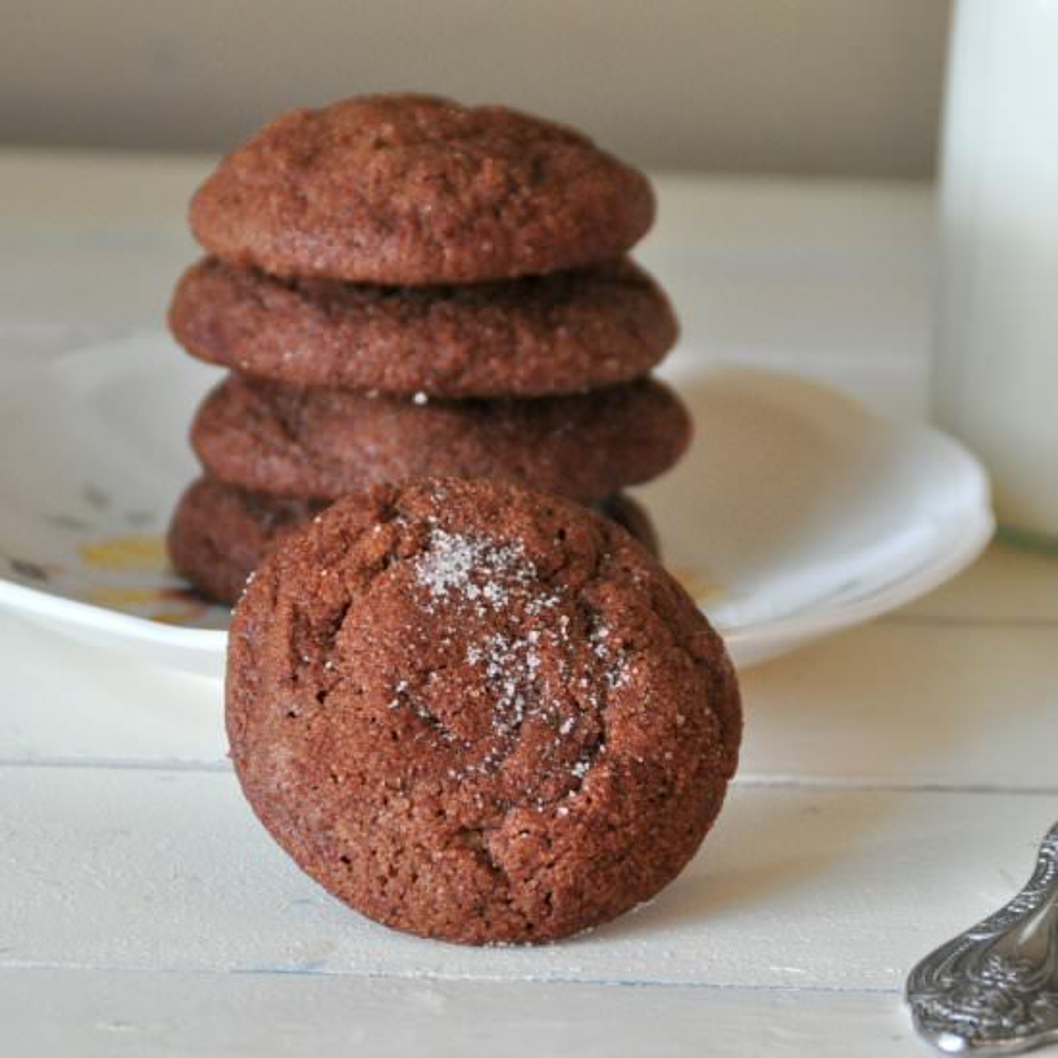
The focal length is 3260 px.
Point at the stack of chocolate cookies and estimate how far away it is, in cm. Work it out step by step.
Position in the image: (416, 320)
Endpoints: (204, 401), (631, 262)
Size in pixels = sqrt((631 - 204)**2 + (401 - 262)**2) = 449 px
Physical size ~ 6.9 cm
Distance from the camera = focal length * physical size / size in pixels = 3260 * 6.9 / 449 = 50.1 cm
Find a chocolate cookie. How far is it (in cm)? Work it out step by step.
Position in the image: (479, 710)
Endpoints: (233, 626), (722, 799)
Size in pixels = sqrt((722 - 233)**2 + (799 - 626)**2) = 519 px
Physical size ~ 6.6 cm
Distance from the camera = focal length * physical size / size in pixels = 3260 * 6.6 / 519 = 41.5 cm
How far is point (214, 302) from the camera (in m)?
0.51
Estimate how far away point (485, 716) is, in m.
0.41
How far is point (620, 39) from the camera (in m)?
0.73
